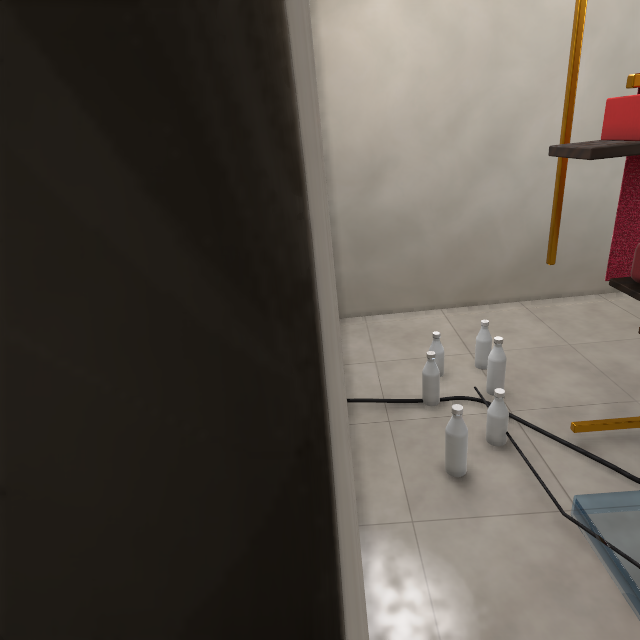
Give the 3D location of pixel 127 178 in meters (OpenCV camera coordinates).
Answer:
(-0.050, -0.036, 0.109)

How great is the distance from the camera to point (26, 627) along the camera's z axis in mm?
63

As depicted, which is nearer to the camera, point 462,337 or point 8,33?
point 8,33

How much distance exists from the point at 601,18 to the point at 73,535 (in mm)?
2656

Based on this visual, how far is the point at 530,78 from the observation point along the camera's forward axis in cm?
200.6

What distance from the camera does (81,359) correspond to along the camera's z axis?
3.25 inches

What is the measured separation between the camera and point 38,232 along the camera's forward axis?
0.07 metres

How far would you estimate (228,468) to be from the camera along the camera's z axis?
0.568ft

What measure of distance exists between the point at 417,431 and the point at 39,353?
61.10 inches

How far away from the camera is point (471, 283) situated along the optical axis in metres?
2.42

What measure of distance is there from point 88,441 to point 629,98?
1.19m

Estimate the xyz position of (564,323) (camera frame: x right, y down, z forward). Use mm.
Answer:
(1247, 18, 2156)

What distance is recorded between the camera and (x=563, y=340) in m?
2.00

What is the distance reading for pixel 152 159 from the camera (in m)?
0.13

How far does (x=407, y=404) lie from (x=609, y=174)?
165.6 centimetres

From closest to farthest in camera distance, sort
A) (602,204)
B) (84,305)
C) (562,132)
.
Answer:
1. (84,305)
2. (562,132)
3. (602,204)

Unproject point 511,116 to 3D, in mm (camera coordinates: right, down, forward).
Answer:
(938, -997, 2071)

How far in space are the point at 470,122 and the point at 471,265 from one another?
2.415 ft

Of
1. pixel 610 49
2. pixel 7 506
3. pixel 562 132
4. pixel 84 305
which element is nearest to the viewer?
pixel 7 506

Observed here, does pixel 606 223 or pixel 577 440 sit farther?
pixel 606 223

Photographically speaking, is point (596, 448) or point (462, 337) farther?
point (462, 337)

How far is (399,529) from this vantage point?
1.16 metres

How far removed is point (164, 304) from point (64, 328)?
0.153ft
